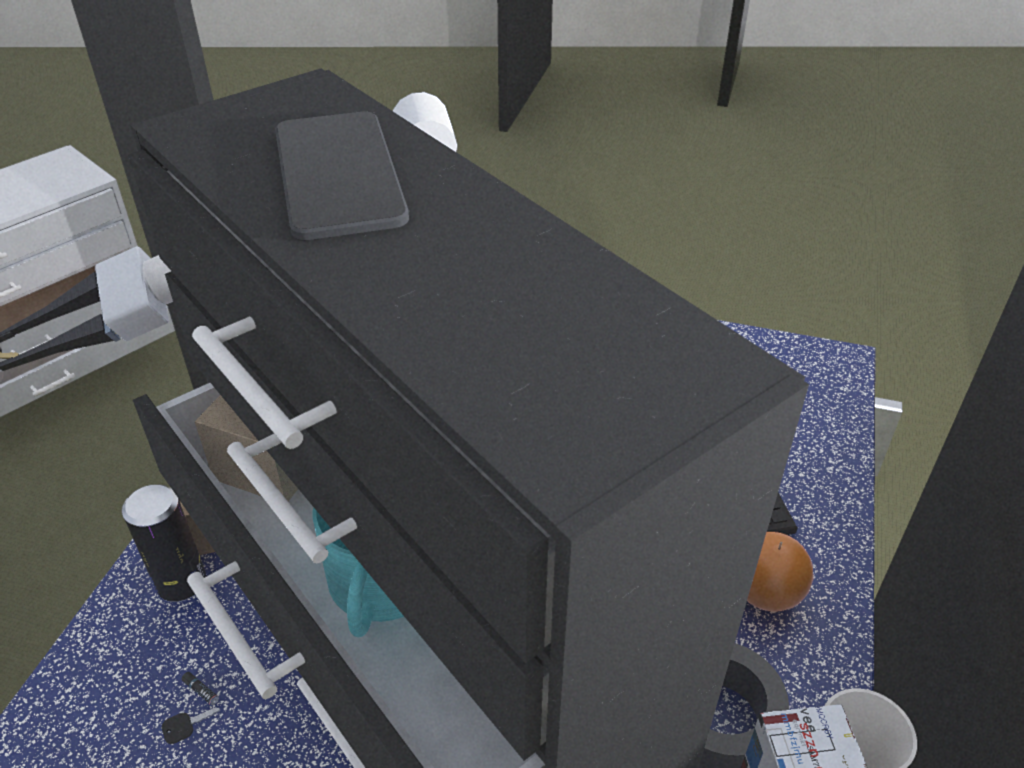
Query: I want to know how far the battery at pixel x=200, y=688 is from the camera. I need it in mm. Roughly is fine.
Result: 896
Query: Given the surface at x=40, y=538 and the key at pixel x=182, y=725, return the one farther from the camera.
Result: surface at x=40, y=538
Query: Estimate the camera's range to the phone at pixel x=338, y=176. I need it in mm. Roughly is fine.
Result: 590
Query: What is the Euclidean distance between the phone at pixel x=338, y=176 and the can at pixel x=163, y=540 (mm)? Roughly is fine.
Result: 490
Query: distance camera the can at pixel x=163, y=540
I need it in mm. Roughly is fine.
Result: 912
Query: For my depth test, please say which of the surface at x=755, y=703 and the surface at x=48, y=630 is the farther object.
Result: surface at x=48, y=630
